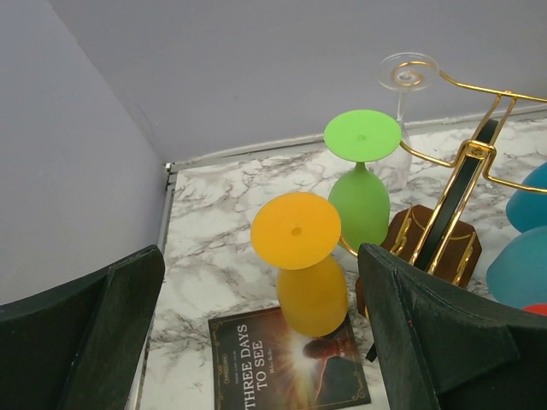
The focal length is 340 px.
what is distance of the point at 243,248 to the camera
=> 59.6cm
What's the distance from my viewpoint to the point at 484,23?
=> 53.7cm
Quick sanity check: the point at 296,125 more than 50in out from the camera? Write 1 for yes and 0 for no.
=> 0
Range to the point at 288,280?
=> 31.8cm
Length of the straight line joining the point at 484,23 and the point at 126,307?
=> 66.5cm
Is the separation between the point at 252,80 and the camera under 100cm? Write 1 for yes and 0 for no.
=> 1
